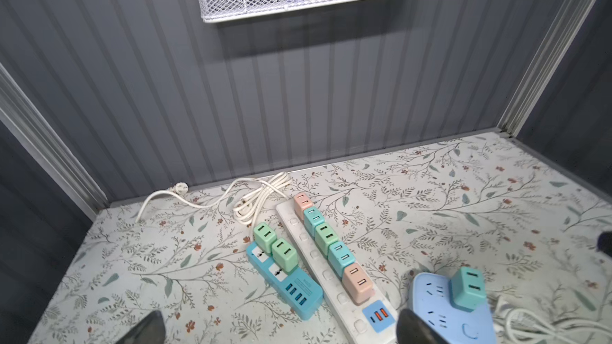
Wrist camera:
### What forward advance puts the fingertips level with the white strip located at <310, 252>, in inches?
10.7 in.

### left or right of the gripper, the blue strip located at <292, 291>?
Right.

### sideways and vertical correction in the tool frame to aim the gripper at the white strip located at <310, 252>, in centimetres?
Right: 5.9 cm, down: 19.8 cm.

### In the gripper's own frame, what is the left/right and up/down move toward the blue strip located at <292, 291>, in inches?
Right: 1.0 in, down: 8.8 in.

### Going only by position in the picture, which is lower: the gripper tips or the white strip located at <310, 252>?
The gripper tips.

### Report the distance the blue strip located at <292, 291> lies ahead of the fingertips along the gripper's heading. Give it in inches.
8.3 in.

